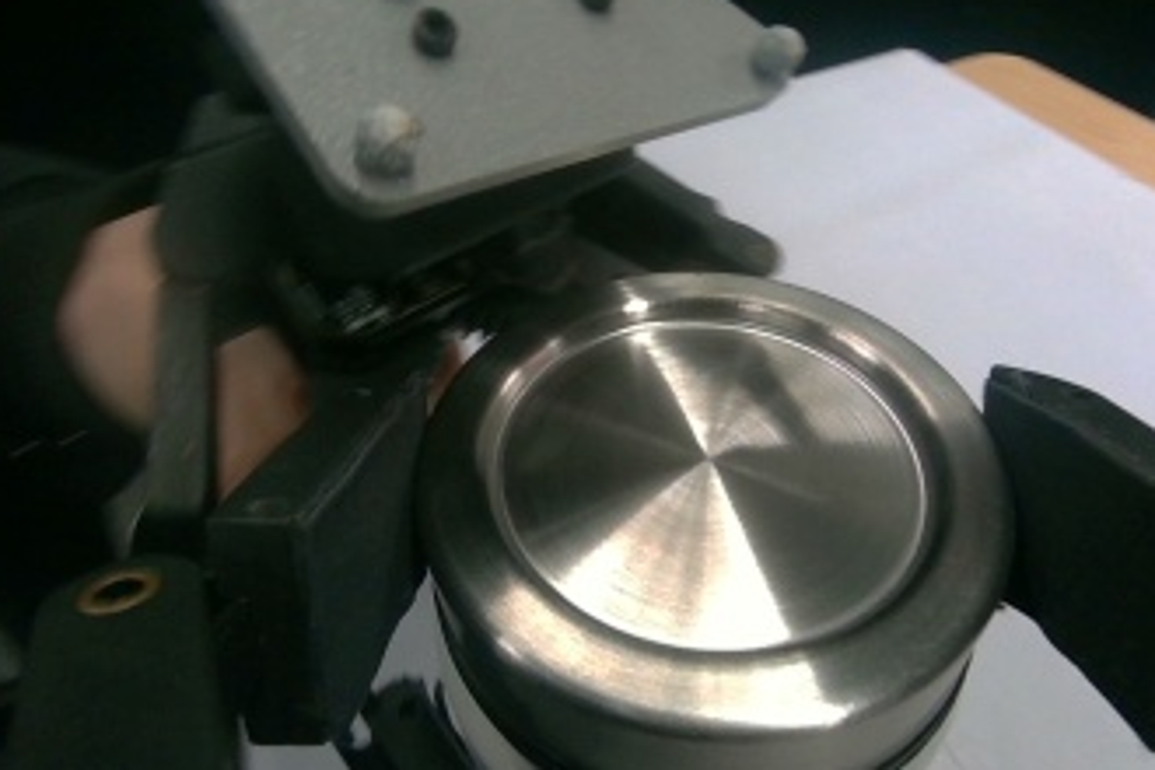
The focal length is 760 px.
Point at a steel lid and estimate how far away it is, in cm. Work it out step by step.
Pixel: (712, 491)
Edges: (425, 532), (1006, 532)
Span in pixels = 1006 - 425 = 581 px
Real span ≈ 6.1 cm
Depth = focal length · real span / span in pixels = 760 · 6.1 / 581 = 8.0 cm
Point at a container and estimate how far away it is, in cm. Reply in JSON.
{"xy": [491, 722], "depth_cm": 7.8}
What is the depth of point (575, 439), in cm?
8.6
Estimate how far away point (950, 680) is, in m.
0.07
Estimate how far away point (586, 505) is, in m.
0.08
